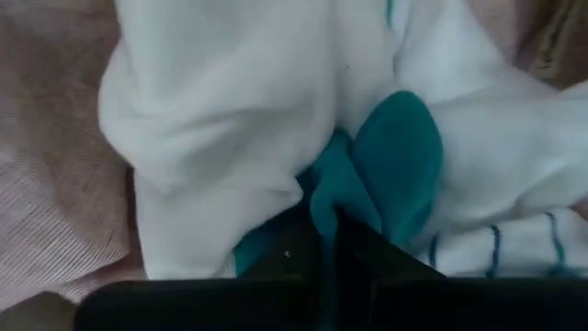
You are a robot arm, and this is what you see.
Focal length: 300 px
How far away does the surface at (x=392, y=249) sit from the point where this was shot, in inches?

2.8

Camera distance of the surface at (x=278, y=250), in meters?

0.070

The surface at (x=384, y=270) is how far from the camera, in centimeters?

6.2

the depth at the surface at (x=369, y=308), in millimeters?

62

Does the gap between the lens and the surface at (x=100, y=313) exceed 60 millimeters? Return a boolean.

false

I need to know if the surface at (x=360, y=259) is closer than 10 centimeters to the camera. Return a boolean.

true

